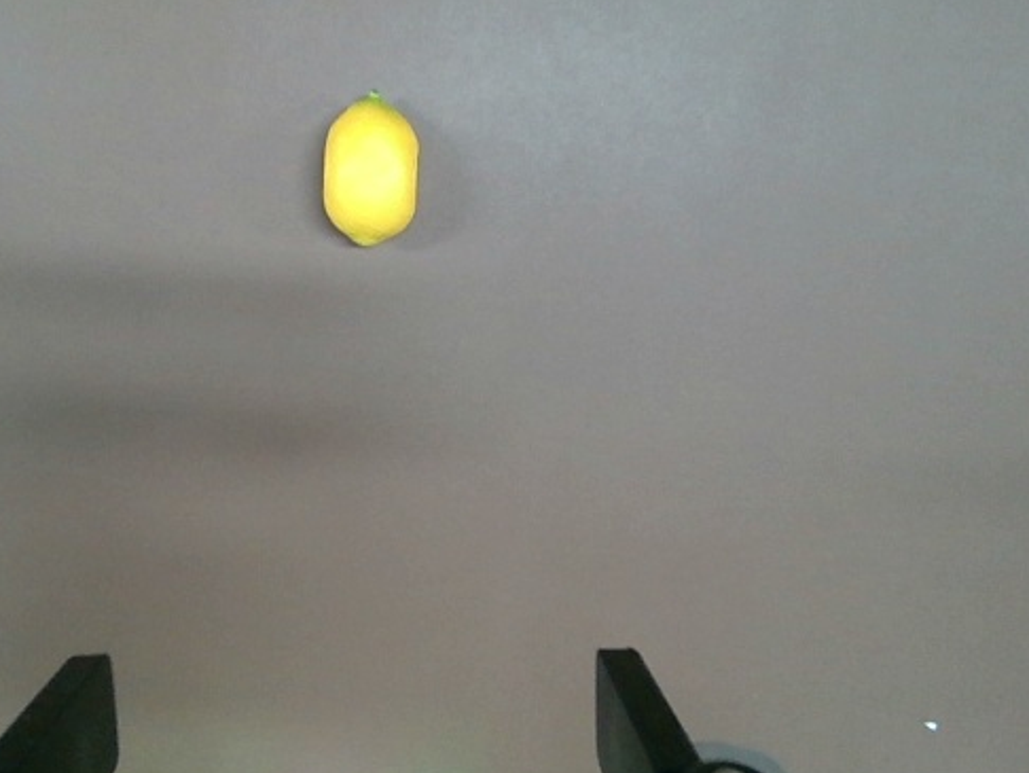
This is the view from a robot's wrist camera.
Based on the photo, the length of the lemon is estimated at 0.09 m.
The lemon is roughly 0.05 m across.
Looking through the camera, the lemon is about 0.47 m away.
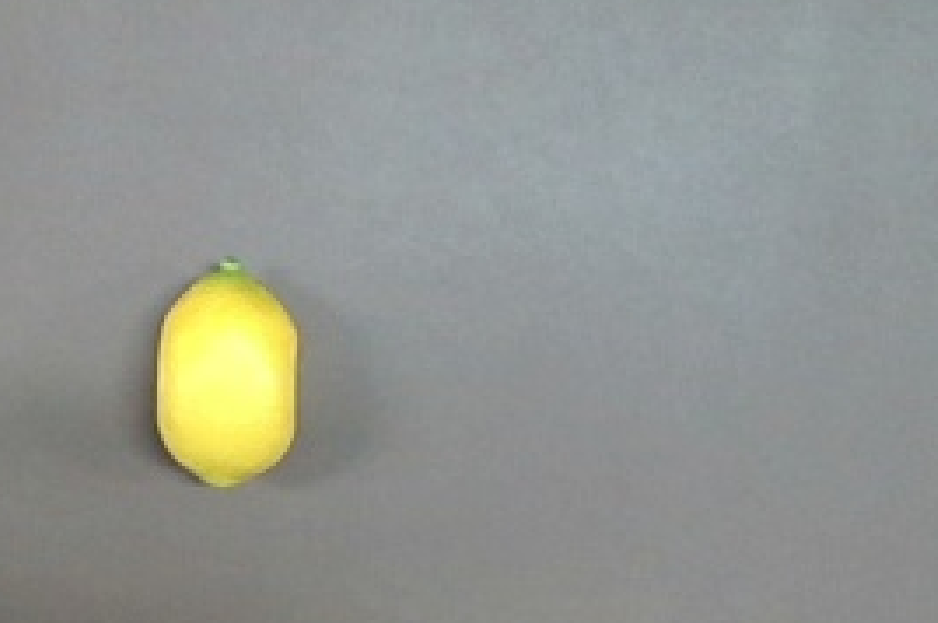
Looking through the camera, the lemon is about 0.53 m away.
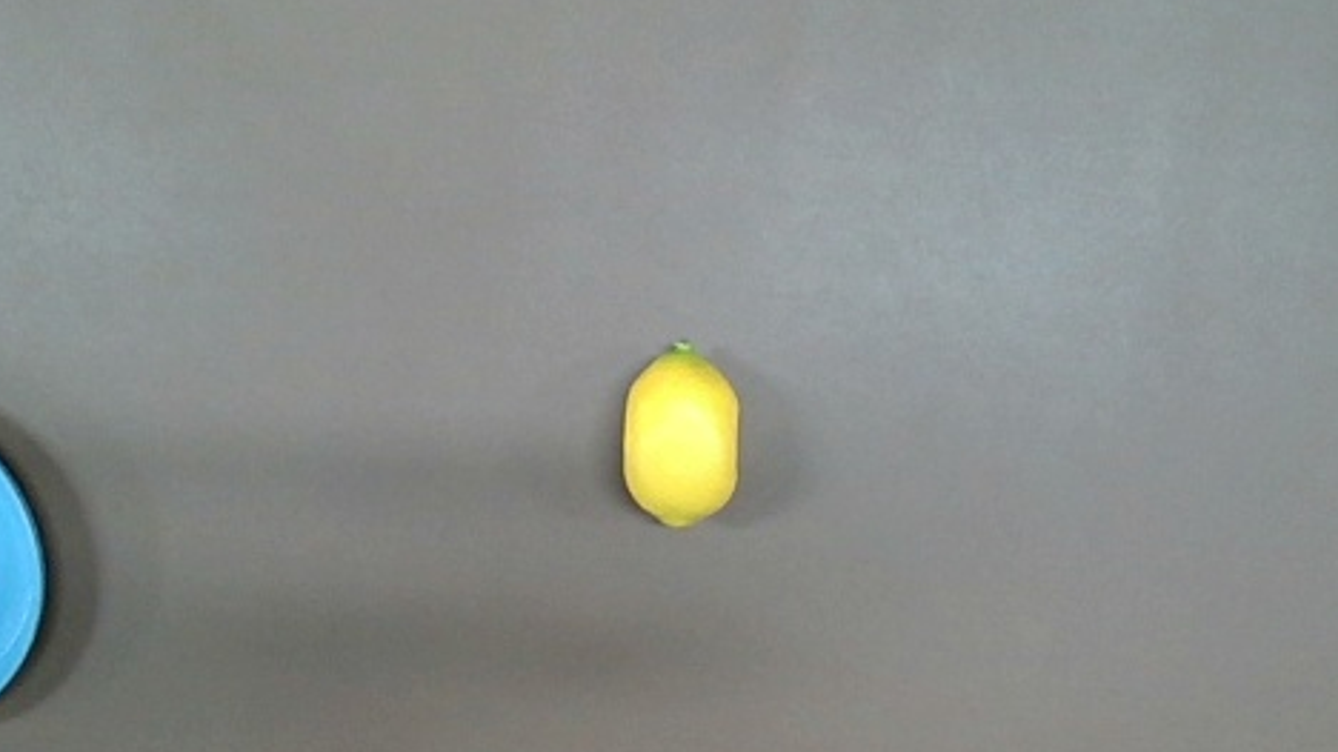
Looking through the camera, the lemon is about 0.53 m away.
